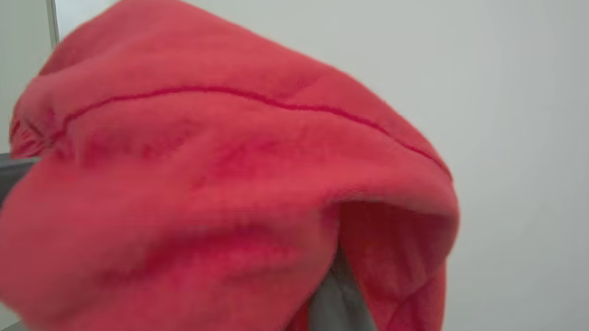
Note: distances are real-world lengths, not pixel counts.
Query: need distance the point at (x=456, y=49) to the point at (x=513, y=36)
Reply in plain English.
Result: Estimated: 6.6 cm.
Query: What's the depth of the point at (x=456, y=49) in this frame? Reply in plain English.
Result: Close to 44.6 cm.
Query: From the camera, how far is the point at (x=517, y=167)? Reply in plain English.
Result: 43.8 cm, roughly.
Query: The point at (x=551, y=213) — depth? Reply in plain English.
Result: Depth: 42.8 cm.
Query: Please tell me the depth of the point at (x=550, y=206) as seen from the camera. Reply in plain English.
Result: I'd say 42.6 cm.
